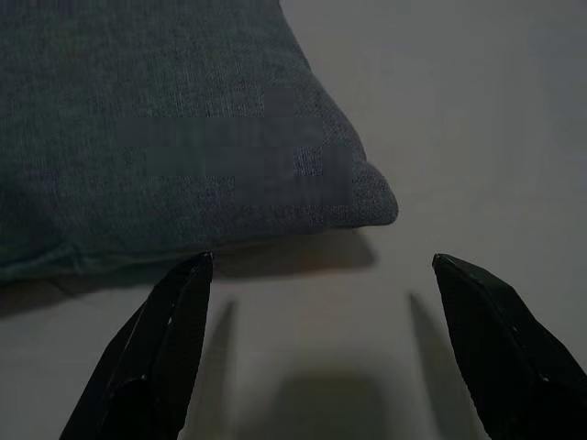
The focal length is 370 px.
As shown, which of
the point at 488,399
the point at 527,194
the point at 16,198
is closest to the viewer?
the point at 488,399

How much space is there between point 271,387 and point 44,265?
8.8cm

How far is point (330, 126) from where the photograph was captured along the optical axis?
12.6cm

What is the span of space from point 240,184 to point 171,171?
0.022m

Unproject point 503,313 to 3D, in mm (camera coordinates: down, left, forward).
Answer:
(20, -44, 78)

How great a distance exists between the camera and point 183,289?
0.087 metres

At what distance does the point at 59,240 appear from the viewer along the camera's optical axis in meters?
0.122

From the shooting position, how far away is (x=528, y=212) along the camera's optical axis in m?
0.161

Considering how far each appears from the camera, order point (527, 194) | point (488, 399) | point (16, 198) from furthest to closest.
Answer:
point (527, 194)
point (16, 198)
point (488, 399)

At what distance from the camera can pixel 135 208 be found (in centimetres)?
11.5

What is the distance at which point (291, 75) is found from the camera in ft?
0.440

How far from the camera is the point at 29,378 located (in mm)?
130

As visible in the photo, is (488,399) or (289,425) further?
(289,425)

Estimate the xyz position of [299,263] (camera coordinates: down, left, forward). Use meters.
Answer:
(0.020, -0.003, 0.160)

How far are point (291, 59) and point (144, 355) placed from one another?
116 mm

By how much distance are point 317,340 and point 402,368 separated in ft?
0.102

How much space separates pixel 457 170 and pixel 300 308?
0.101m

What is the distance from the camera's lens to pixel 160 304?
0.082 meters

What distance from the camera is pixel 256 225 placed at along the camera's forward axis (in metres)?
0.122

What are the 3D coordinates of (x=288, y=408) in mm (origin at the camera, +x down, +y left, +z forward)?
(65, 2, 127)

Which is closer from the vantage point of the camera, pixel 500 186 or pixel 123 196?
pixel 123 196

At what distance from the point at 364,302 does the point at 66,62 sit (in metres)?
0.136

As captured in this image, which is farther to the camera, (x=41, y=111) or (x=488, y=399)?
(x=41, y=111)
